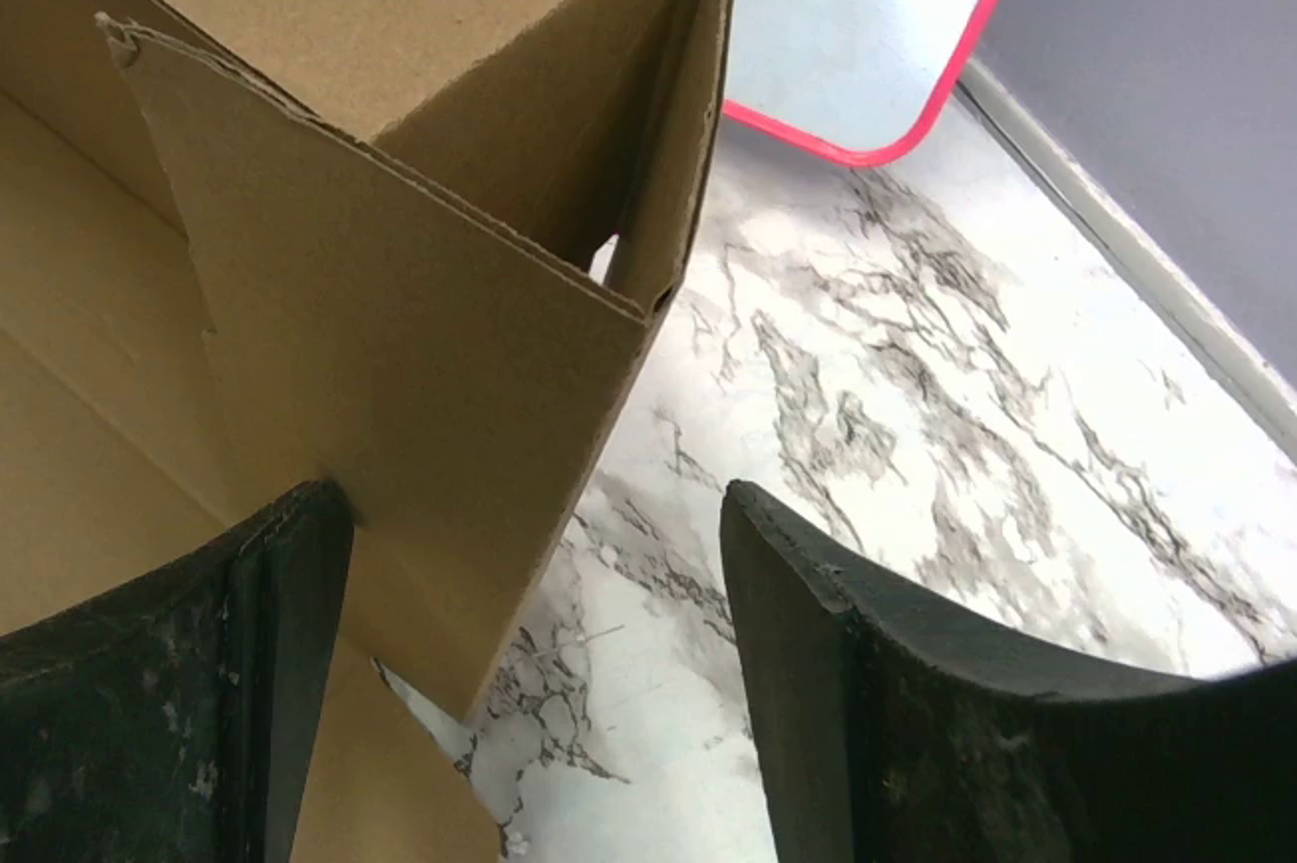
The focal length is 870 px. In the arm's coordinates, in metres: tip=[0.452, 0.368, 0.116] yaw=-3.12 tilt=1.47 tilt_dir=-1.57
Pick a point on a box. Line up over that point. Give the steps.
Box: pixel (307, 166)
Spot straight below the gripper: (472, 662)
Gap right in the picture ~ -0.035 m
Gap up in the picture ~ -0.001 m
Picture right, in the arm's axes = (cos(yaw), sin(yaw)) = (cos(-3.12), sin(-3.12)) = (-1.000, -0.022)
Picture up, in the arm's axes = (-sin(yaw), cos(yaw)) = (0.022, -1.000)
Move = gap right * picture right + gap up * picture up = -0.035 * (-1.000, -0.022) + (-0.001) * (0.022, -1.000) = (0.035, 0.002) m
Target = tip + move = (0.452, 0.368) + (0.035, 0.002) = (0.487, 0.370) m
Distance to move = sqrt(0.035**2 + 0.002**2) = 0.035 m
Lined up before the move (within 0.02 m)? 0.035 >= 0.02, so no
